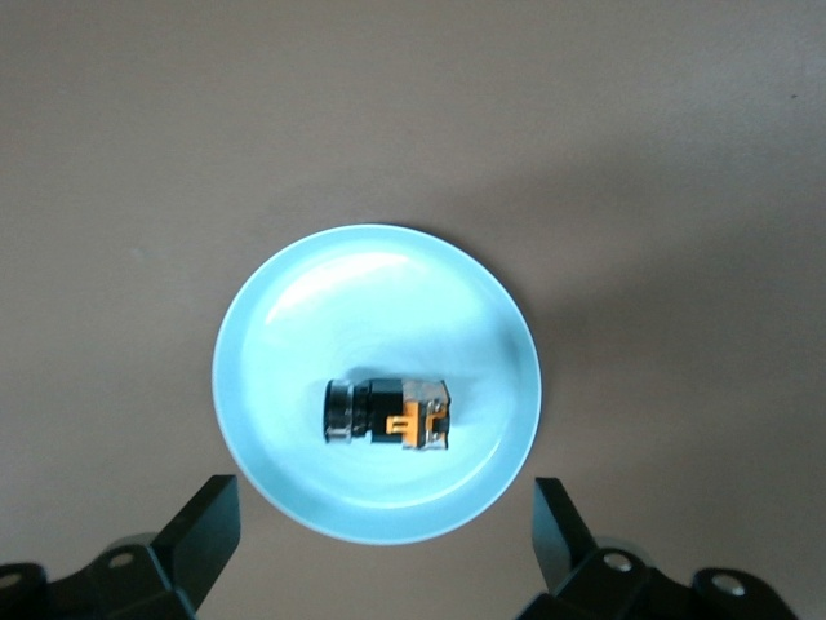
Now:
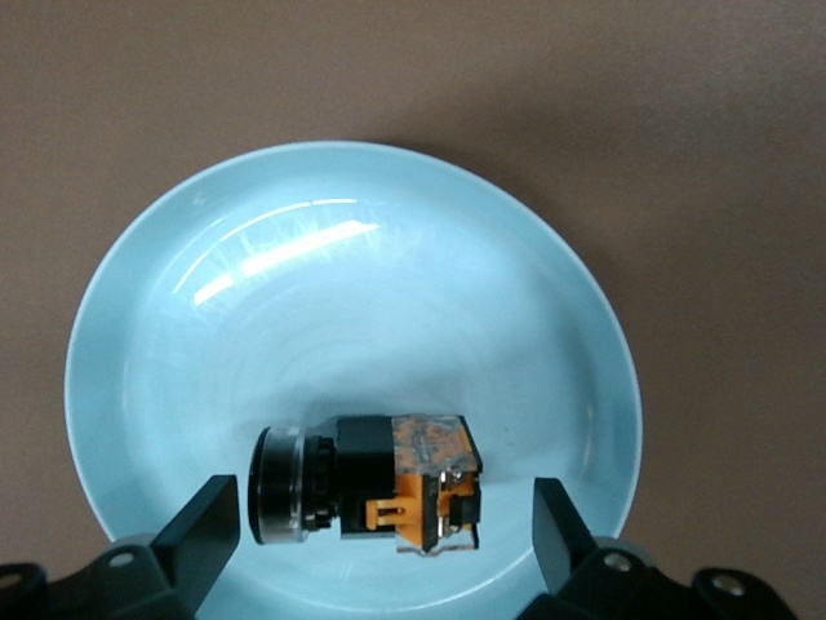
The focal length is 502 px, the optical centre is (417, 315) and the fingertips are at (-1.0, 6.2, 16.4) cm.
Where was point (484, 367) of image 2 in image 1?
[457, 352]
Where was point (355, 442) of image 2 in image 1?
[381, 387]
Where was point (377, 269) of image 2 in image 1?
[397, 293]
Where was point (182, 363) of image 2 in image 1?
[279, 344]
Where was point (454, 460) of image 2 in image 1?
[436, 398]
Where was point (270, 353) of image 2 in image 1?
[332, 339]
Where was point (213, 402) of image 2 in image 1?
[296, 368]
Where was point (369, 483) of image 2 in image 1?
[389, 407]
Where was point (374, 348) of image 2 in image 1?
[393, 338]
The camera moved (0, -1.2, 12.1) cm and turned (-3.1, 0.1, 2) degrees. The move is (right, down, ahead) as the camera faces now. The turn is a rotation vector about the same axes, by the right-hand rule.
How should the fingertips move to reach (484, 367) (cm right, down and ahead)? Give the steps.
In image 1: (457, 352)
Lens distortion: small
With the camera's turn undone = (457, 352) rotated by (3.1, -0.1, -2) degrees = (457, 323)
Shift in y = 323 - 367 = -44 px
Pixels from centre = 323 - 315 = 8 px
Depth = (focal length · move down - pixels from centre · move ahead) / shift = (502 · (-1.2) - 8 · 12.1) / (-44) = (-602.4 - 96.8) / (-44) = -699.2 / (-44) = 15.9 cm
Right of the camera = (x - centre x) · depth / focal length = (484 - 417) · 15.9 / 502 = 2.1 cm
Down from the camera = (y - centre y) · depth / focal length = (367 - 315) · 15.9 / 502 = 1.6 cm
Offset = (right, down, depth) - fingertips = (2.1, 1.6, 15.9) - (-1.0, 6.2, 16.4) = (3.1, -4.6, -0.5) cm
Between the fingers? no
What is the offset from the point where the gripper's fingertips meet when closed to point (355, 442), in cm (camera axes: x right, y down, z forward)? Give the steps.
In image 1: (381, 387)
Lens distortion: small
With the camera's turn undone = (381, 387) rotated by (3.1, -0.1, -2) degrees = (382, 361)
Shift in y = 361 - 442 = -81 px
Pixels from centre = 361 - 315 = 46 px
Depth = (focal length · move down - pixels from centre · move ahead) / shift = (502 · (-1.2) - 46 · 12.1) / (-81) = (-602.4 - 556.6) / (-81) = -1159 / (-81) = 14.3 cm
Right of the camera = (x - centre x) · depth / focal length = (355 - 417) · 14.3 / 502 = -1.8 cm
Down from the camera = (y - centre y) · depth / focal length = (442 - 315) · 14.3 / 502 = 3.6 cm
Offset = (right, down, depth) - fingertips = (-1.8, 3.6, 14.3) - (-1.0, 6.2, 16.4) = (-0.8, -2.6, -2.1) cm
Between the fingers? no
